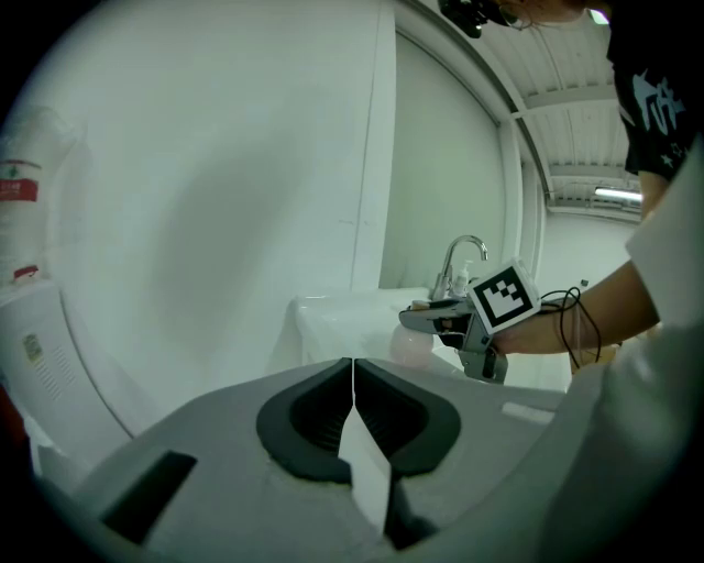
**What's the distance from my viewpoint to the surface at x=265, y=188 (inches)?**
~12.6 inches

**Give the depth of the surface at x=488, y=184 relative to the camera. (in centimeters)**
~100.2 centimeters

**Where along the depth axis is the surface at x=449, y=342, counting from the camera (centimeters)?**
~25.5 centimeters

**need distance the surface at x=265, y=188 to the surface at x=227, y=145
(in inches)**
~5.5 inches

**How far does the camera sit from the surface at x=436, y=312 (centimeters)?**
~22.1 centimeters

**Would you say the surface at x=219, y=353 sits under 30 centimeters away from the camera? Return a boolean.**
False

